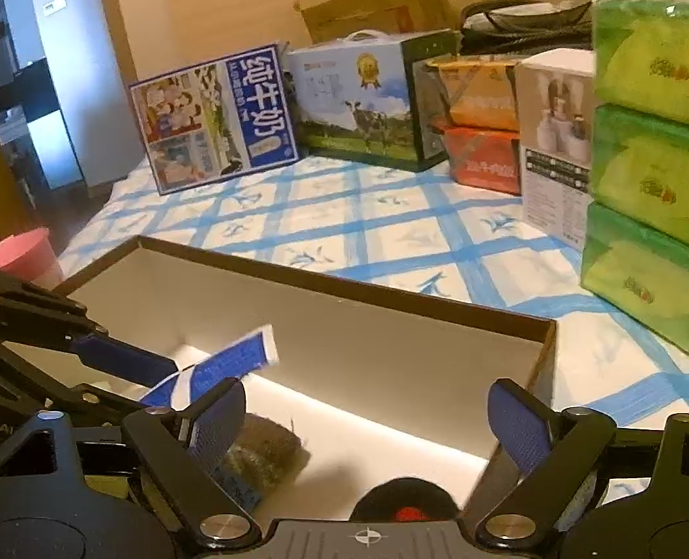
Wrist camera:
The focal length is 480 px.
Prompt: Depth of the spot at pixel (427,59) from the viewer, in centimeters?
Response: 64.9

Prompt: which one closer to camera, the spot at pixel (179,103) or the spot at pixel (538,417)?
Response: spot at pixel (538,417)

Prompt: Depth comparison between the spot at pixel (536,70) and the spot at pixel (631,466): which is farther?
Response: spot at pixel (536,70)

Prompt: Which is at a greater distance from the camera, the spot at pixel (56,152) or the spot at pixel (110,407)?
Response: spot at pixel (56,152)

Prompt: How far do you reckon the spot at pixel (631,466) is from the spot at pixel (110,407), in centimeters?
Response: 17.8

